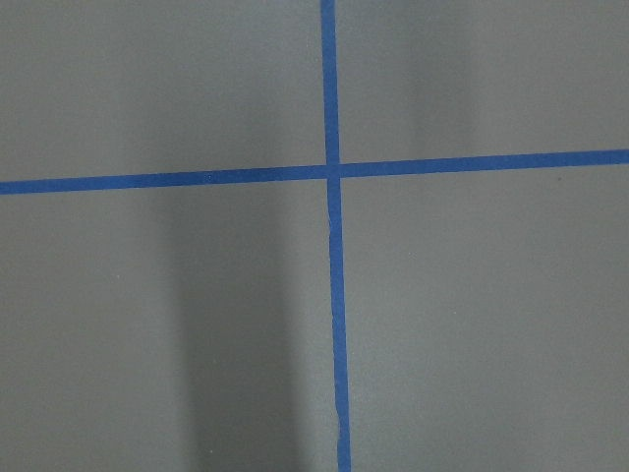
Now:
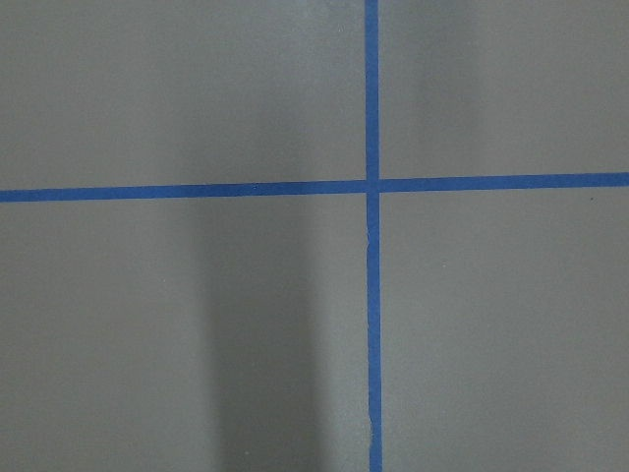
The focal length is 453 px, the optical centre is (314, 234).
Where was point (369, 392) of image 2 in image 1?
[335, 385]
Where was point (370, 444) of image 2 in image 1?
[337, 438]
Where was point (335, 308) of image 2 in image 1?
[298, 299]
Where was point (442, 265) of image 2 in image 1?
[407, 252]
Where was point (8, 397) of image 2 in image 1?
out of view
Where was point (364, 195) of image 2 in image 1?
[324, 180]
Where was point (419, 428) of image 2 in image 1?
[387, 420]
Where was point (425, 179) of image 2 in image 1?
[387, 163]
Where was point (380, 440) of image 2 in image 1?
[348, 433]
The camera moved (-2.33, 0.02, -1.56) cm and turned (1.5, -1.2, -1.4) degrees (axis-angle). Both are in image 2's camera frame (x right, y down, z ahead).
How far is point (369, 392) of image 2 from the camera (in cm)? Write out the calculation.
Match in image 1: (335, 385)
Lens distortion: small
Without the rotation = (335, 385) rotated by (-1.5, 1.2, 1.4) degrees = (341, 399)
Disparity in x = 341 - 369 = -28 px
Pixels from centre = 341 - 314 = 27 px
Depth = (focal length * move right - pixels from centre * move ahead) / disparity = (453 * (-2.33) - 27 * (-1.56)) / (-28) = (-1055.49 - (-42.12)) / (-28) = -1013.37 / (-28) = 36.2 cm
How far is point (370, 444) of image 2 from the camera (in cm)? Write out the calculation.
Match in image 1: (337, 438)
Lens distortion: small
Without the rotation = (337, 438) rotated by (-1.5, 1.2, 1.4) degrees = (342, 453)
Disparity in x = 342 - 370 = -28 px
Pixels from centre = 342 - 314 = 28 px
Depth = (focal length * move right - pixels from centre * move ahead) / disparity = (453 * (-2.33) - 28 * (-1.56)) / (-28) = (-1055.49 - (-43.68)) / (-28) = -1011.81 / (-28) = 36.1 cm
